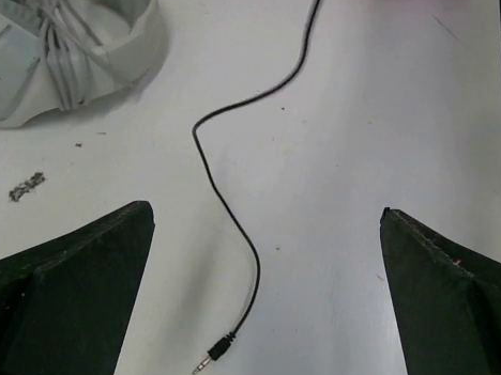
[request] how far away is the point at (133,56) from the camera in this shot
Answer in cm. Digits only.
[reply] 34
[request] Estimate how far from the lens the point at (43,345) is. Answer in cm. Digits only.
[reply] 9
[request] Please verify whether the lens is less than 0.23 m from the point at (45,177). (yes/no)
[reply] No
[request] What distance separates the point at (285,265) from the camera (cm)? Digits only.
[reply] 31
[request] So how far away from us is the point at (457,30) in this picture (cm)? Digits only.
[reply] 46
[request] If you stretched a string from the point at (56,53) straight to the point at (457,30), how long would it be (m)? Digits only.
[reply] 0.42
